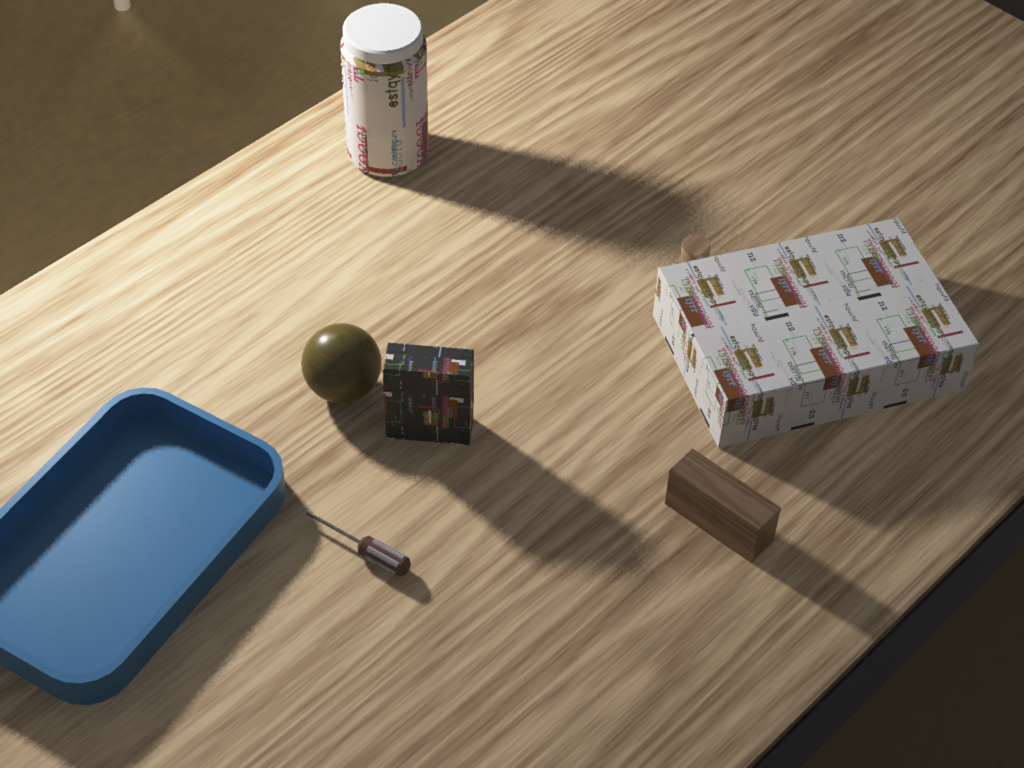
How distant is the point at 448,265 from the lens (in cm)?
163.1

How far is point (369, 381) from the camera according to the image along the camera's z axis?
1.49 meters

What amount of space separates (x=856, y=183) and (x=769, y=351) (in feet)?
0.99

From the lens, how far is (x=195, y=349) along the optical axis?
5.113 ft

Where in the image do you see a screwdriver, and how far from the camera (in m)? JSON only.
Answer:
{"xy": [375, 551], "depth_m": 1.402}

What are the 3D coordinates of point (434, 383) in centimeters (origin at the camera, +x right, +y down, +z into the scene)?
(-6.1, 0.0, 144.0)

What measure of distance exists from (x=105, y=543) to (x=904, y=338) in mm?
668

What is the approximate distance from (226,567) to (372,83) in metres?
0.47

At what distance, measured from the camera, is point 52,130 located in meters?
3.00

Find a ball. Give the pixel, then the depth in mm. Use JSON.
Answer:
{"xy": [341, 363], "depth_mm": 1473}

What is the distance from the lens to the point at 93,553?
1.41 metres

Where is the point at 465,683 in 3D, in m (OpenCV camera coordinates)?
(-0.034, 0.222, 1.346)

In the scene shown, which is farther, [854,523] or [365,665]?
[854,523]

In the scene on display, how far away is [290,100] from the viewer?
3062 millimetres

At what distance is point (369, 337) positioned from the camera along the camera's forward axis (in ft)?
4.91

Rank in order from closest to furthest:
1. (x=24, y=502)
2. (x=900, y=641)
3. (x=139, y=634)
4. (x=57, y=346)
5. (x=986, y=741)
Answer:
(x=900, y=641), (x=139, y=634), (x=24, y=502), (x=57, y=346), (x=986, y=741)

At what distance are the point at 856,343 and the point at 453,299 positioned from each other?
0.35 metres

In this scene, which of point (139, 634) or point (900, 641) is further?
point (139, 634)

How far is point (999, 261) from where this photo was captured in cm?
165.0
